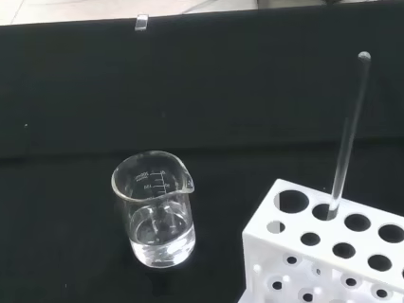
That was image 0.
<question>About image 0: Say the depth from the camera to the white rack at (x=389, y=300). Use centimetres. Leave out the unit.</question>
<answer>44.1</answer>
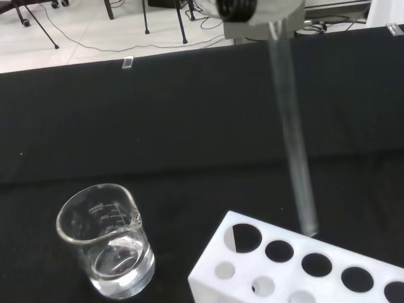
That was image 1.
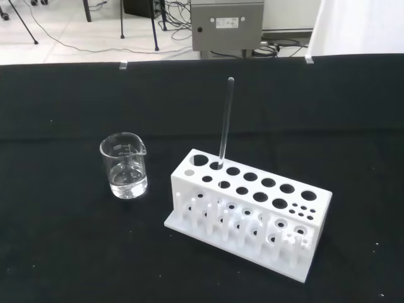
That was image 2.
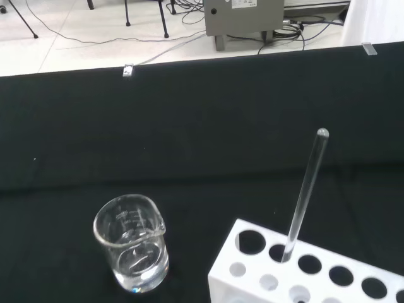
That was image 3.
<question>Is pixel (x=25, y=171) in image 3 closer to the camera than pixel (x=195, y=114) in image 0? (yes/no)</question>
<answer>Yes</answer>
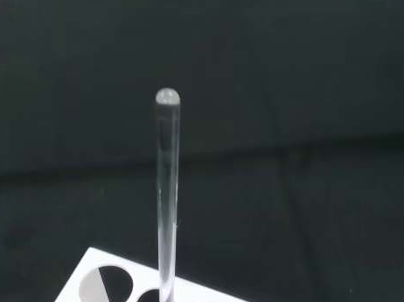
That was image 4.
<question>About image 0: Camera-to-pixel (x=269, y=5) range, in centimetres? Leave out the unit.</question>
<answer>250.3</answer>
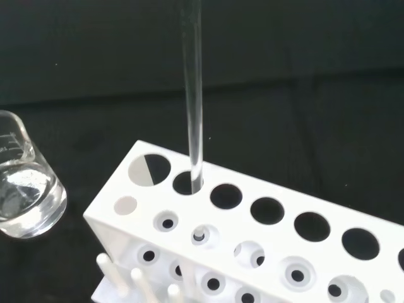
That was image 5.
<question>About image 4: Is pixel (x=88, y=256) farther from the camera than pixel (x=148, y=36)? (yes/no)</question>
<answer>No</answer>
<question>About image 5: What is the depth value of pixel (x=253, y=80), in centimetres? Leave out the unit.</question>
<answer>45.3</answer>
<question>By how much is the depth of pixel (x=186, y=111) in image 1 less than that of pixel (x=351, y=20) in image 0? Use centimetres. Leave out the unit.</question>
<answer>28.5</answer>
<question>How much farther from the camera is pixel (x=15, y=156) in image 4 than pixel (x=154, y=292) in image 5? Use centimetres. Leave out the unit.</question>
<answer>19.3</answer>
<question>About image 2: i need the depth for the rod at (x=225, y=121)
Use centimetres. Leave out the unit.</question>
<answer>53.5</answer>
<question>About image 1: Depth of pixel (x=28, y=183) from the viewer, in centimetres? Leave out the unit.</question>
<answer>52.6</answer>
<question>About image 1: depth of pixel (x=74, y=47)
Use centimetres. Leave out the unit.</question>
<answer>259.8</answer>
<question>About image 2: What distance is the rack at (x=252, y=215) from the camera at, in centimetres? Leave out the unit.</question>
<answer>55.2</answer>
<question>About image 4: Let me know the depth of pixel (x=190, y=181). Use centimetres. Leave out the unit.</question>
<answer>46.7</answer>
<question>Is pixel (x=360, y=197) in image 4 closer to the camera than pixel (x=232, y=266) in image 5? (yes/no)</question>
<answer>No</answer>
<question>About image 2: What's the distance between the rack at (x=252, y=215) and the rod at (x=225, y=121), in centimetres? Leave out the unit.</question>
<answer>14.1</answer>
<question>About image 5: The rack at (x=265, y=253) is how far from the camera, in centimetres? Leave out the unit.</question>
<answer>22.8</answer>
